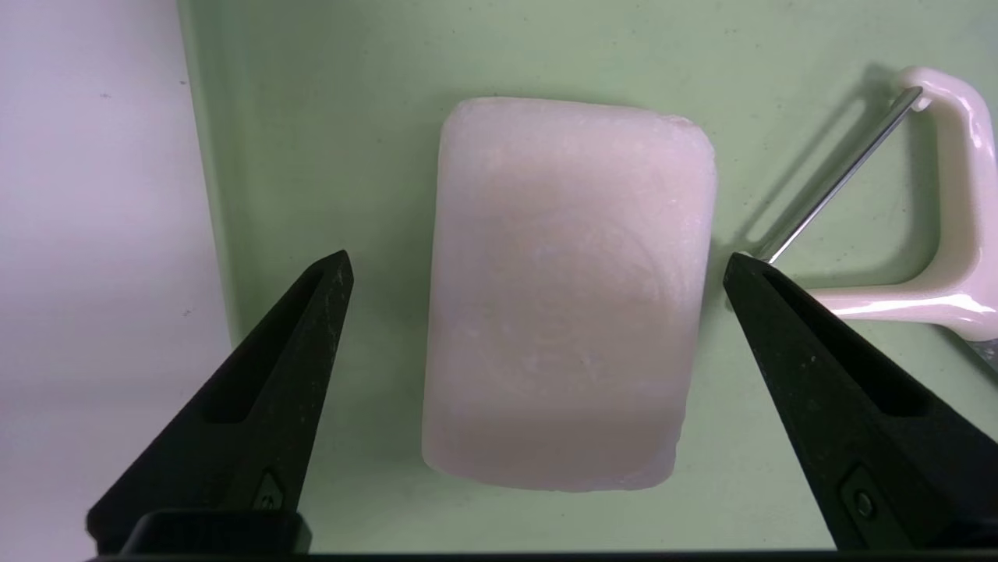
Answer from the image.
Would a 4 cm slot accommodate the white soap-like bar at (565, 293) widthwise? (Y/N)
N
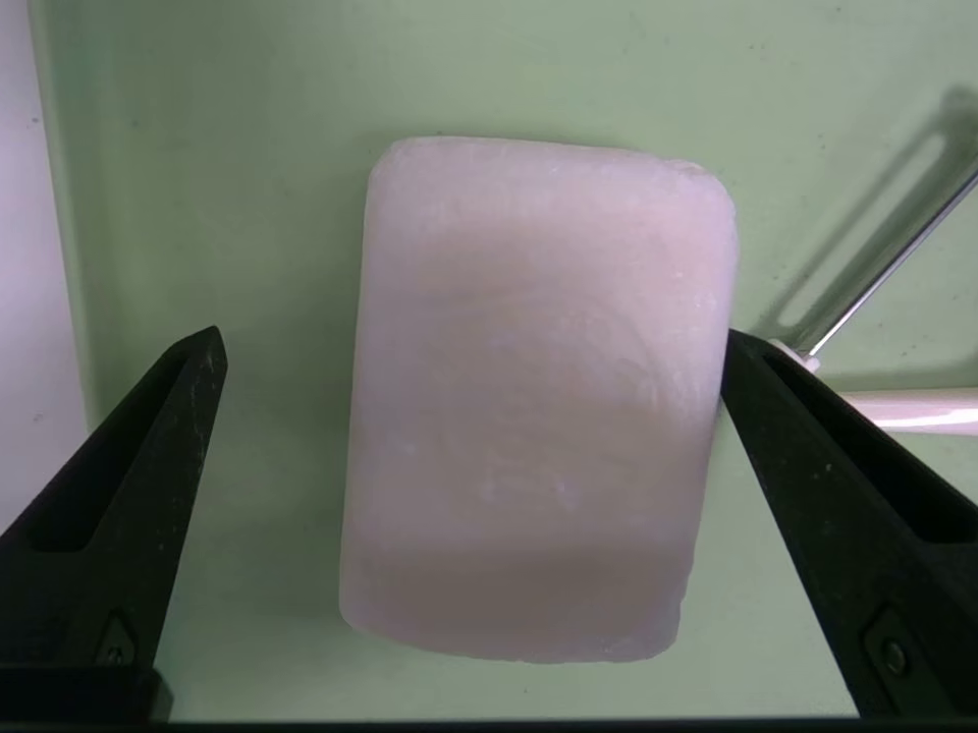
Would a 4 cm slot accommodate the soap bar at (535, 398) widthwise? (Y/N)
N
